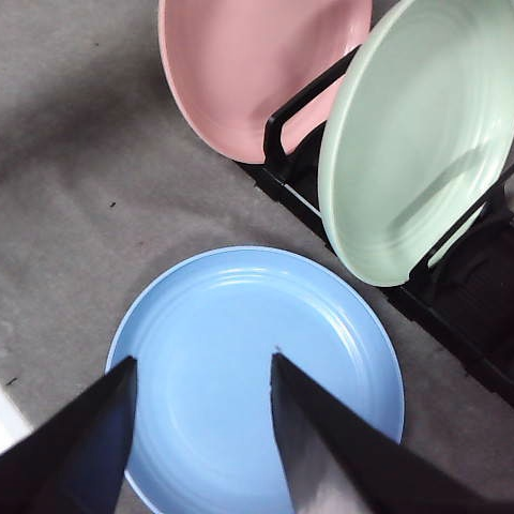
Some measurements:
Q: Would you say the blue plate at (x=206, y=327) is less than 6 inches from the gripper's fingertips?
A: no
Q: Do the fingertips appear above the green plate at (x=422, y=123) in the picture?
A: No.
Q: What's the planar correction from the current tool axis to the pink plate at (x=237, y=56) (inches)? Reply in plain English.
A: 1.1 inches to the right and 3.2 inches up in the end effector's frame.
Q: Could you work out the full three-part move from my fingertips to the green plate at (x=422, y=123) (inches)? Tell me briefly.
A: 6.0 inches to the right, 1.4 inches up and 9.5 inches forward.
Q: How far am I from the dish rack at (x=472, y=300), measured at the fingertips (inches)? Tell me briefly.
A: About 12.2 inches from the dish rack.
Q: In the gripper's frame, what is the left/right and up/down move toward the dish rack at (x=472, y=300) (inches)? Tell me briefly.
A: You'd move 7.9 inches to the right and 3.5 inches down.
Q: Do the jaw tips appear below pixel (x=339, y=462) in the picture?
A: No.
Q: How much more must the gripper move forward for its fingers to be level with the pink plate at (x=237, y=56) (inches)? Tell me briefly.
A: 12.0 inches forward.
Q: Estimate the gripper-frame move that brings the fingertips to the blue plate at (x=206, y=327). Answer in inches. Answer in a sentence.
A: Move 0.1 inches to the right, 4.2 inches down and 8.3 inches forward.
